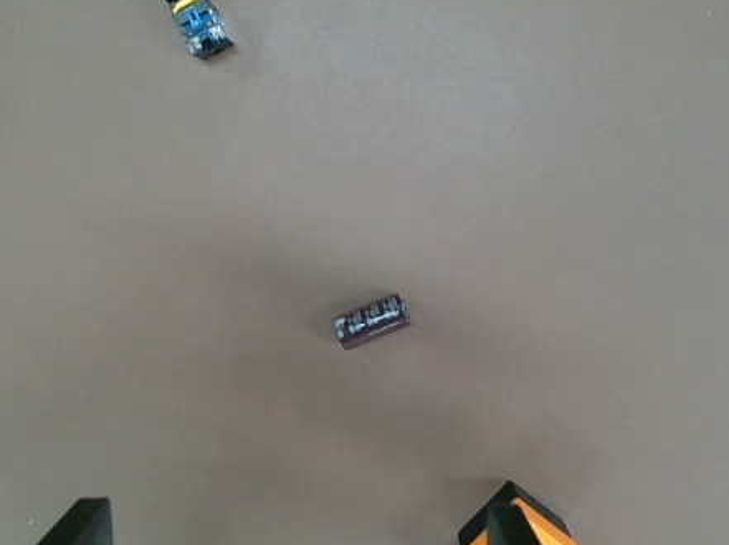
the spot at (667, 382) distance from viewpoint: 576 millimetres
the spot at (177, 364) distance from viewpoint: 584 millimetres
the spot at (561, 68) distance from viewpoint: 527 millimetres
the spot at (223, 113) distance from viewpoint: 541 millimetres
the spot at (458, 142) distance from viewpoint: 541 millimetres
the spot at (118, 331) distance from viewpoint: 579 millimetres
